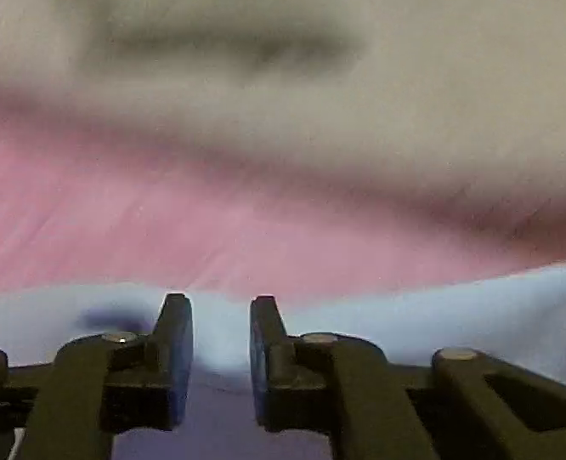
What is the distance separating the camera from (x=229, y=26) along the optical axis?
80.5 cm

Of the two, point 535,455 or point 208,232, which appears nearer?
point 535,455

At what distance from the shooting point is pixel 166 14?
75.3 cm

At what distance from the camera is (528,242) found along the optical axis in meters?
1.019

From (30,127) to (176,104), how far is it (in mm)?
185

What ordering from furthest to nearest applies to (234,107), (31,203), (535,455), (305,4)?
(305,4)
(234,107)
(31,203)
(535,455)

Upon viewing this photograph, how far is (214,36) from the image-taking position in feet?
2.598

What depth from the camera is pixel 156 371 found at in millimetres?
104

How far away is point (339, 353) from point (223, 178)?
0.705 meters

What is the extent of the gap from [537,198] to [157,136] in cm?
56.2

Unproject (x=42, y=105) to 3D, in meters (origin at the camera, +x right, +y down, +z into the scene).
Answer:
(-0.287, -0.146, 0.693)

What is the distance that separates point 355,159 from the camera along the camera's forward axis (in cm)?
82.8

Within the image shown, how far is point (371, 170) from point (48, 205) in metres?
0.423

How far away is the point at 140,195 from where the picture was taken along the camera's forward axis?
772mm

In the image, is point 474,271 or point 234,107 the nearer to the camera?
point 234,107

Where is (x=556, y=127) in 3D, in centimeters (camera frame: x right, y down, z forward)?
(43.1, -15.0, 90.3)

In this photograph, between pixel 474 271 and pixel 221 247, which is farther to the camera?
pixel 474 271

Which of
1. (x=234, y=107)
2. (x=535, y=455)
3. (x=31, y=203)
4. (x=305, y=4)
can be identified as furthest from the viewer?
(x=305, y=4)

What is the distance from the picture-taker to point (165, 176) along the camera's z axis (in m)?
0.784

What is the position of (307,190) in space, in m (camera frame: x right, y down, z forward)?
(0.033, -0.052, 0.834)

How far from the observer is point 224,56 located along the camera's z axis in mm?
806

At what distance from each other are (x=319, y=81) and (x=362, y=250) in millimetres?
259

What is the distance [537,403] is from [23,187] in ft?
2.328
